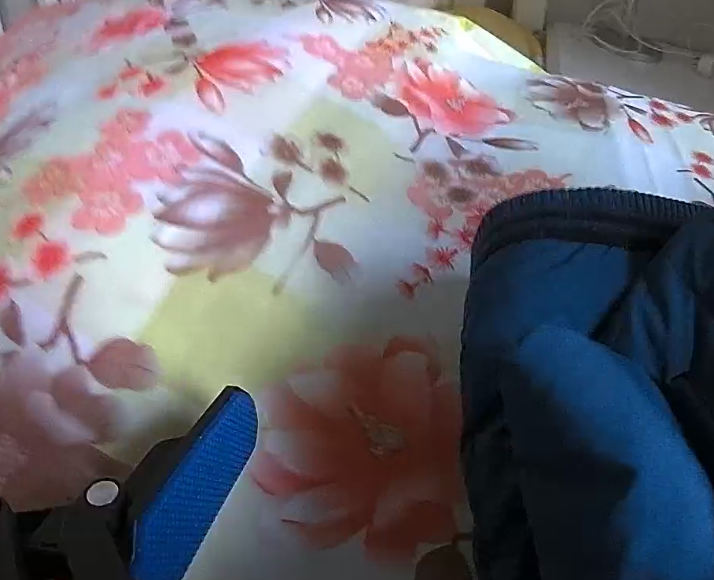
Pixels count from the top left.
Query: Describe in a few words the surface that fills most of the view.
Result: A flower-patterned bed cover
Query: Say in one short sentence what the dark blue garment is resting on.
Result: The dark blue garment is on the floral fabric.
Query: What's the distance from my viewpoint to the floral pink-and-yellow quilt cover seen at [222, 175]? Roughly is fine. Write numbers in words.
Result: nineteen centimetres
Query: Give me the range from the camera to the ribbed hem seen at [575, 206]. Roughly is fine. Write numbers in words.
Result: thirteen centimetres
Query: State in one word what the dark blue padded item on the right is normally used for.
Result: Wearing
